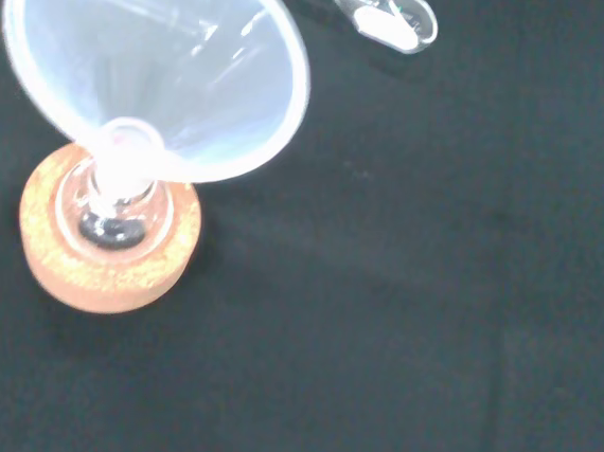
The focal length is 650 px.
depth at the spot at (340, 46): 42.5 cm
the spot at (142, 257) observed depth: 28.4 cm
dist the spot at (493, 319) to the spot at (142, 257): 20.7 cm
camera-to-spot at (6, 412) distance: 28.0 cm
